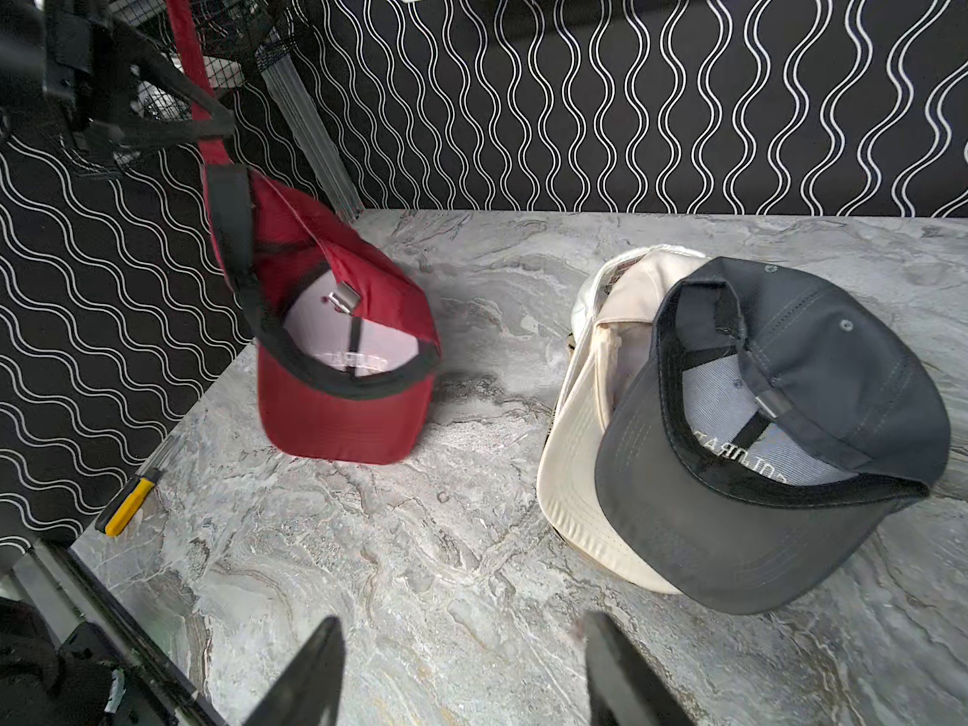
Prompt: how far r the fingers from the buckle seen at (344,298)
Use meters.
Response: Looks like 0.358 m.

